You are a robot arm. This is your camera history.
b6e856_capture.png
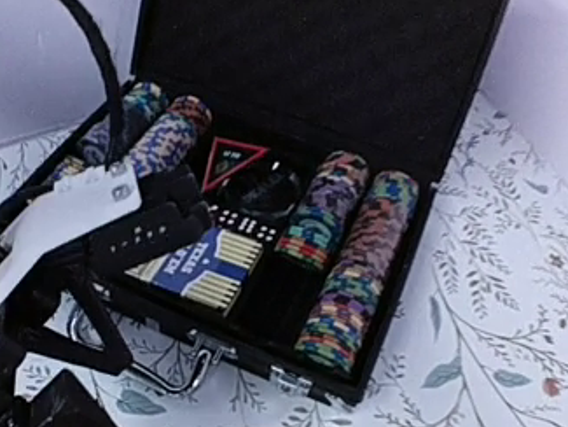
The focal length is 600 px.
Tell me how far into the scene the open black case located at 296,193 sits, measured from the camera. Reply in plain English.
Depth: 18.9 inches.

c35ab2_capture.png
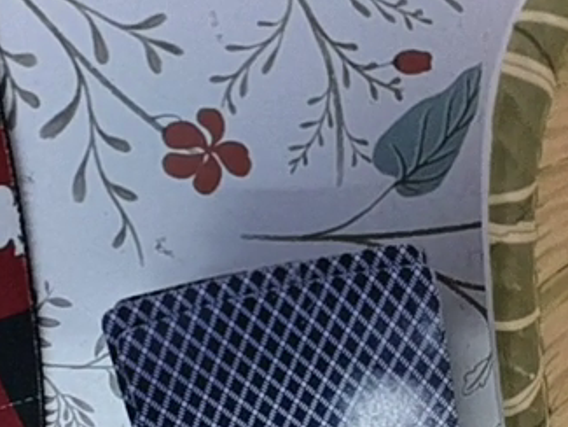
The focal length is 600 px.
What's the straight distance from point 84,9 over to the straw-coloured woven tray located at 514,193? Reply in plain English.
I'd say 3.8 inches.

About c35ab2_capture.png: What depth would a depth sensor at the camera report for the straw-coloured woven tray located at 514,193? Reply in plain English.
3.7 inches.

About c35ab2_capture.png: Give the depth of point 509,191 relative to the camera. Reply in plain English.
About 3.7 inches.

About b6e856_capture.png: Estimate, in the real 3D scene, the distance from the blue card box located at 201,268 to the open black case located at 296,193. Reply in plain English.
Just about 4.5 inches.

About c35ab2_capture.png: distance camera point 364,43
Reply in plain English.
Depth: 4.9 inches.

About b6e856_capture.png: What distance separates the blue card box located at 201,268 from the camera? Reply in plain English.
The camera is 16.0 inches from the blue card box located at 201,268.

